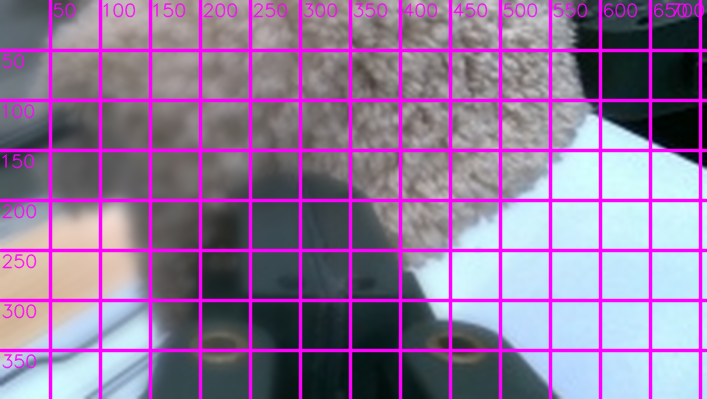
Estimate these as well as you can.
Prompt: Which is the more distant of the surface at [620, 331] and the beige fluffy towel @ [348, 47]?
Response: The surface at [620, 331].

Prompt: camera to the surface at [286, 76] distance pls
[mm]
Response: 117 millimetres.

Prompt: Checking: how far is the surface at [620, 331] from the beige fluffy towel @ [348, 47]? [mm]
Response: 357 millimetres.

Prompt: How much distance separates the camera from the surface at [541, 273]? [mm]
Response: 462 millimetres.

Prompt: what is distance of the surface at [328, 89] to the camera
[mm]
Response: 120 millimetres.

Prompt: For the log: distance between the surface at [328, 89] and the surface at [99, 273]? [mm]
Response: 350 millimetres.

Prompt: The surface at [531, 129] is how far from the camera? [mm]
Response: 160 millimetres.

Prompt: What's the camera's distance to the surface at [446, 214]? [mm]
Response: 141 millimetres.

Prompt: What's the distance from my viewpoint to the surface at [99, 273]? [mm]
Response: 428 millimetres.

